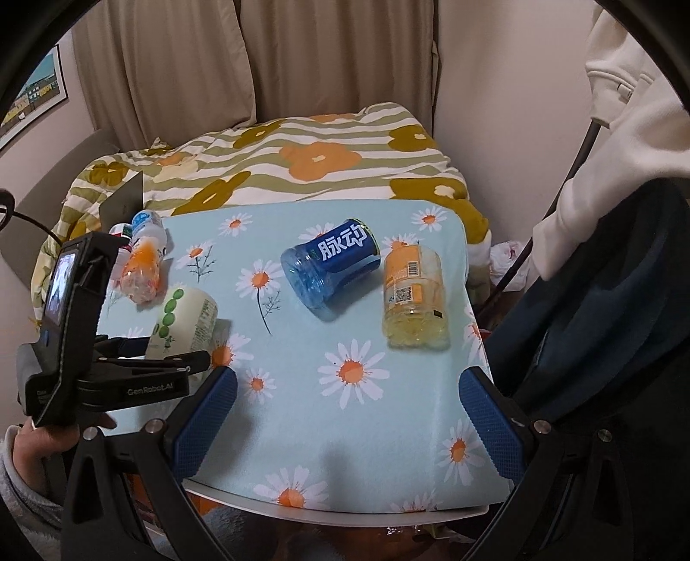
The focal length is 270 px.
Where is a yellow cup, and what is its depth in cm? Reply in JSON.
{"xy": [414, 298], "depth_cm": 21.2}
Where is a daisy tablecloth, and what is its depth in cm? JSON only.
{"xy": [346, 432], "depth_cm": 20.3}
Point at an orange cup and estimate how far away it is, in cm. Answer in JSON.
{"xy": [142, 272], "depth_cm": 26.5}
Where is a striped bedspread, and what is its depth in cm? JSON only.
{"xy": [301, 159], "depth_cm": 84.3}
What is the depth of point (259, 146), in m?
0.902
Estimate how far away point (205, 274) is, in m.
0.317
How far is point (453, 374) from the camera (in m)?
0.220
